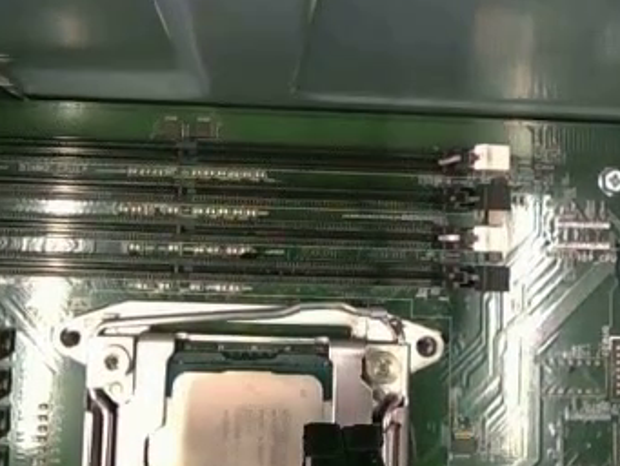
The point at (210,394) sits 19 cm from the camera.
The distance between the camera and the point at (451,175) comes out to 19 cm.
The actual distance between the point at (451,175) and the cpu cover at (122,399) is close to 10 cm.
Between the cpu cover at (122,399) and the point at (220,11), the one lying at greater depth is the cpu cover at (122,399).
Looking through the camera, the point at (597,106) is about 19 cm away.
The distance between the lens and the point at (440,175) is 19 cm.
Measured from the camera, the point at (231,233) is 19 cm away.
